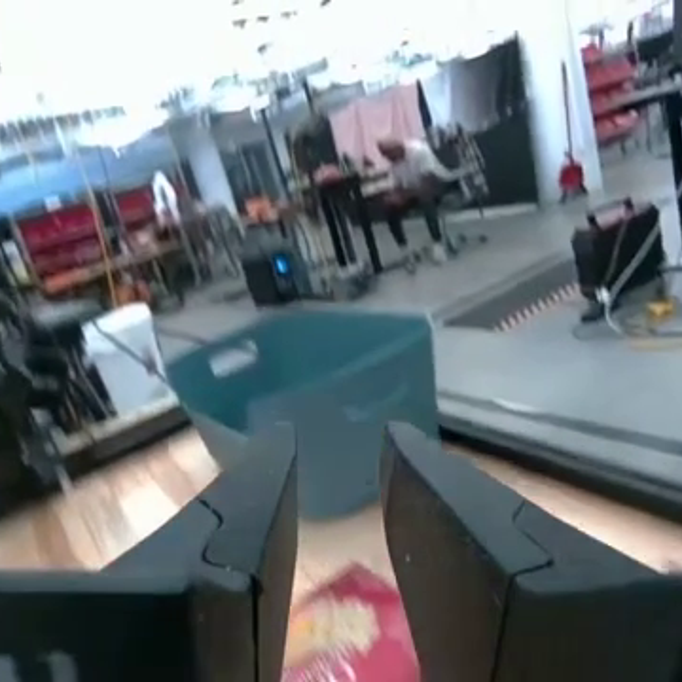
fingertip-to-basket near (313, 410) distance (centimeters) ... 36.1
